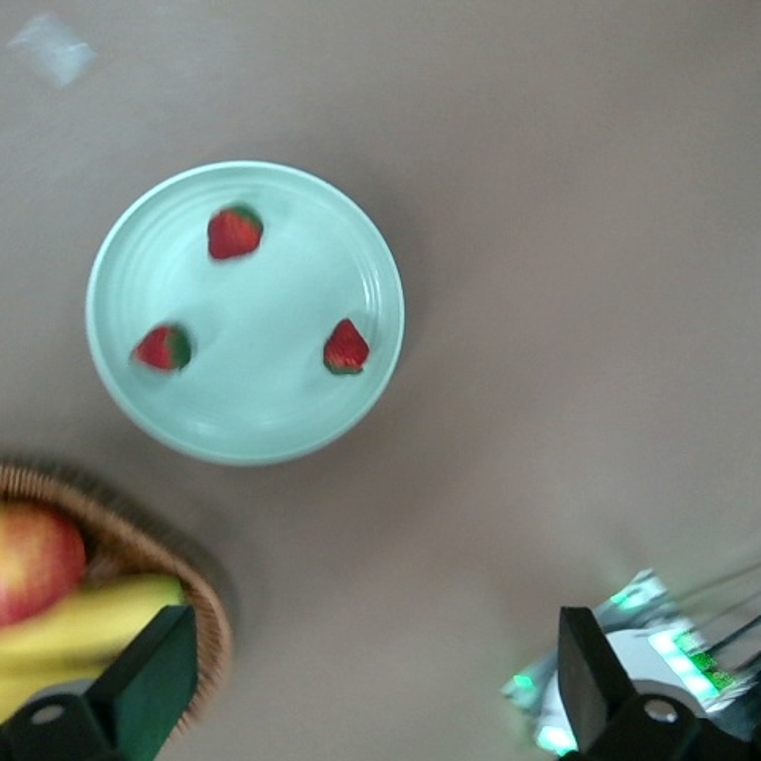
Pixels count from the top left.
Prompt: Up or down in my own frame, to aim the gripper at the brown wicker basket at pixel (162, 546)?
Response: down

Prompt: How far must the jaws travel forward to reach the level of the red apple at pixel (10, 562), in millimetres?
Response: 188 millimetres

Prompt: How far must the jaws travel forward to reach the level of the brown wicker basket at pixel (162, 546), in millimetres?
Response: 261 millimetres

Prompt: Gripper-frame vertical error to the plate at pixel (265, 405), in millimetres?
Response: up 26 millimetres

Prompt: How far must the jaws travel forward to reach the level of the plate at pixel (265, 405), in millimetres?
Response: 276 millimetres

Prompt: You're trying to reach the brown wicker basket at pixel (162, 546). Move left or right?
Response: left

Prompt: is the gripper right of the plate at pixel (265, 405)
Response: yes

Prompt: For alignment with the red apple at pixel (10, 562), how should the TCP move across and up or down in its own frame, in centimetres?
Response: left 22.9 centimetres; down 5.7 centimetres

